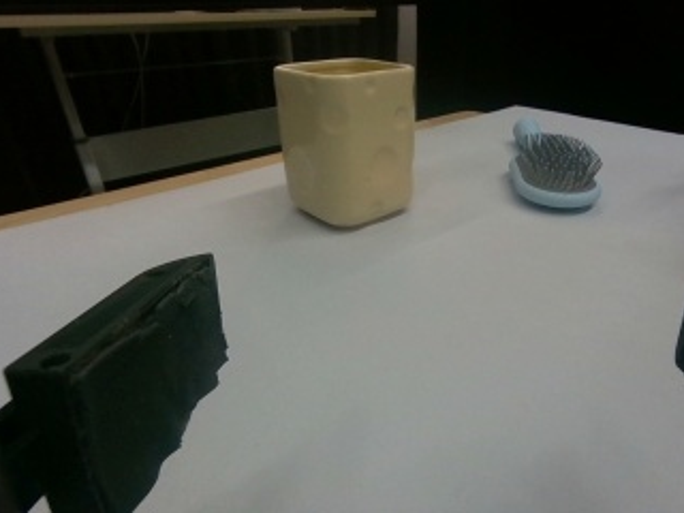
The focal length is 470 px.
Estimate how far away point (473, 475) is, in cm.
17.1
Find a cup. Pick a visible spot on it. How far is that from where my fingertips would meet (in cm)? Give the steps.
Where the fingertips would meet: pixel (445, 287), depth ≈ 11.4 cm
Cup: pixel (345, 97), depth ≈ 30.3 cm
Ahead = object depth − fingertip depth = 30.3 − 11.4 = 18.9 cm
Right of the fingertips ≈ -5.0 cm
Down from the fingertips ≈ -11.2 cm
Distance = √(ahead² + right² + down²) = √(18.9² + (-5.0)² + (-11.2)²) = 22.5 cm
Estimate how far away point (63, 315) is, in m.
0.26
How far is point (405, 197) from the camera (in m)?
0.37
